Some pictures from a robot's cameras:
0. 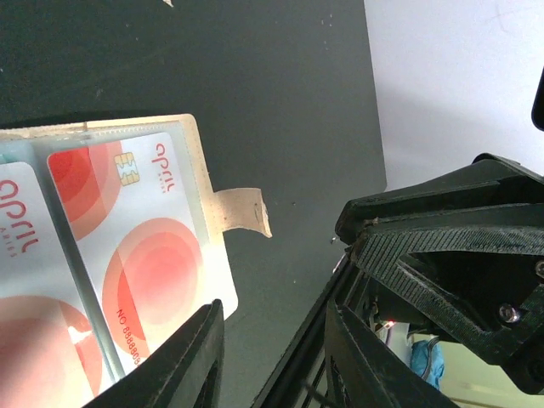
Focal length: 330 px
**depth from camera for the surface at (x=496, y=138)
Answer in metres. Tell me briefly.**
It's roughly 0.582 meters from the lens.

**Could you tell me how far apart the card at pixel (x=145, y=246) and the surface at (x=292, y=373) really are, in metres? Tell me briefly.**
roughly 0.178 meters

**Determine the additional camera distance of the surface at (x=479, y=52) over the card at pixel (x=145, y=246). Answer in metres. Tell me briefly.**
Looks like 0.428 meters.

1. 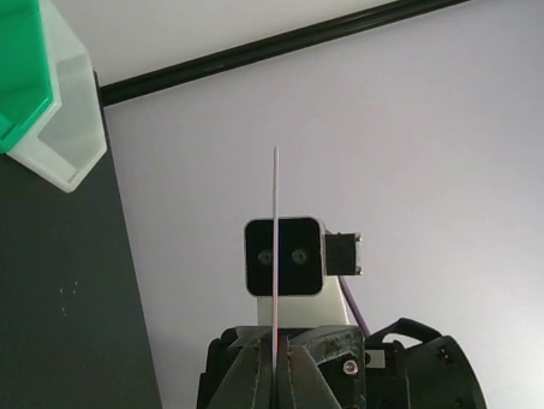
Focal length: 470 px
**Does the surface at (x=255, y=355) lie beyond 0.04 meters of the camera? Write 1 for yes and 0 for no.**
1

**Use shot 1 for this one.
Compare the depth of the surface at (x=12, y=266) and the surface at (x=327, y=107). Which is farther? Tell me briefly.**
The surface at (x=327, y=107), it's more distant.

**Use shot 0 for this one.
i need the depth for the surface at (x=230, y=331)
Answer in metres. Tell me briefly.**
Around 0.183 meters.

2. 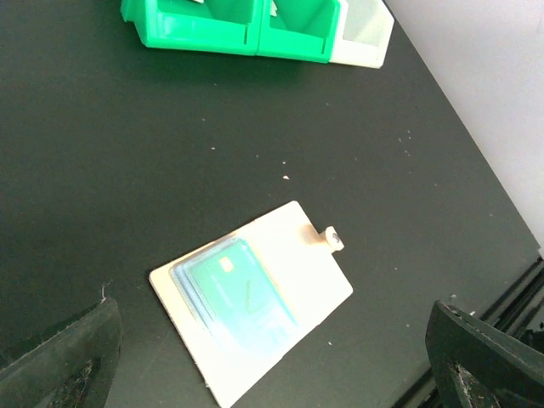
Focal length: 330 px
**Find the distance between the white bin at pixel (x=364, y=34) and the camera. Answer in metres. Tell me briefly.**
Close to 0.504 meters.

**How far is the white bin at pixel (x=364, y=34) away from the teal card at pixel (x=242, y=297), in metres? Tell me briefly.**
Estimated: 0.448 meters.

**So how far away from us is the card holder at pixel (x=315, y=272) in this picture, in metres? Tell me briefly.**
Estimated at 0.301 meters.

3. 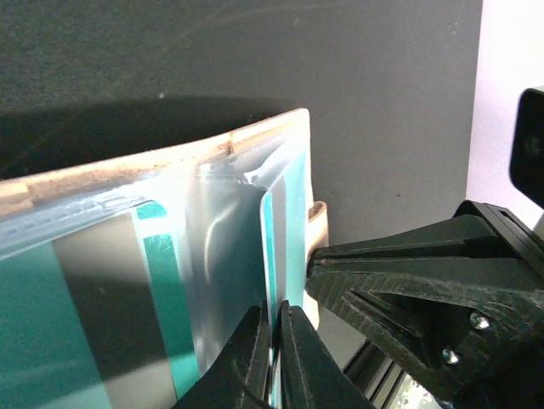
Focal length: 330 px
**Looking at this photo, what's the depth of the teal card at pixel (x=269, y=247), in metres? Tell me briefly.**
I'd estimate 0.099 meters.

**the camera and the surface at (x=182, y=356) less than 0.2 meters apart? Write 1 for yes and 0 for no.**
1

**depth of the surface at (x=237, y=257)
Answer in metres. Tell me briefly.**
Close to 0.106 meters.

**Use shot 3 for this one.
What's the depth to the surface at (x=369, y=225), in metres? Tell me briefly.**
The depth is 0.215 meters.

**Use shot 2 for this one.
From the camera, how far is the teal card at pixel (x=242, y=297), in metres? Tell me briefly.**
It's 0.251 meters away.

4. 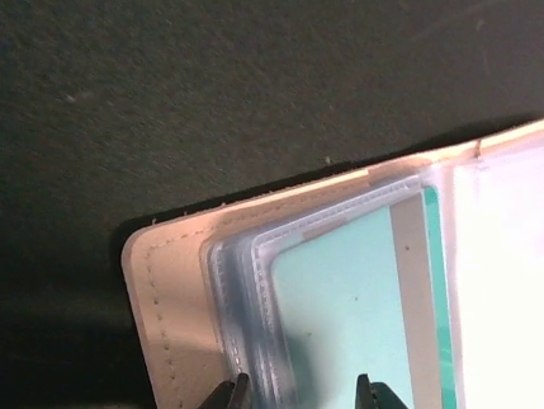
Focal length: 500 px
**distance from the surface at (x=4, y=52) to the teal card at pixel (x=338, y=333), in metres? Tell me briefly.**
approx 0.079 meters

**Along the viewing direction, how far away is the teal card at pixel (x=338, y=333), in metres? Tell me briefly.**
Around 0.106 meters.

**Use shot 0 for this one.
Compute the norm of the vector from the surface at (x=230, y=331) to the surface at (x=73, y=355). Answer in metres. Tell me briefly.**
About 0.094 meters.

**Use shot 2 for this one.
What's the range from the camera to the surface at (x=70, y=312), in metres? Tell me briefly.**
Around 0.200 meters.

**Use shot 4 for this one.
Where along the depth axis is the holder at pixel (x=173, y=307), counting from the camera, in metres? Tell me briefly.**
About 0.087 meters from the camera.

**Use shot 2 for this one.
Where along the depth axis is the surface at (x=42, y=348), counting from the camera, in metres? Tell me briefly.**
It's roughly 0.065 meters from the lens.

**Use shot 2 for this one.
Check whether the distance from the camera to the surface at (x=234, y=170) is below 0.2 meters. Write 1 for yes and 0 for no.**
0

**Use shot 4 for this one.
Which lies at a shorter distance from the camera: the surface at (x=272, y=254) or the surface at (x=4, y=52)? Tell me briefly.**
It looks like the surface at (x=4, y=52) is nearer.

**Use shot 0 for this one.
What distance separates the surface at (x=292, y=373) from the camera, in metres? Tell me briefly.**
0.251 meters or so.

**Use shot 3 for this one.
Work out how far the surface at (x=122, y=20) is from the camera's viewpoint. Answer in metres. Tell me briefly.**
Roughly 0.075 meters from the viewpoint.

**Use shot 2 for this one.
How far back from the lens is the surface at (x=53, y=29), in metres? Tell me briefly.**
It's 0.276 meters away.

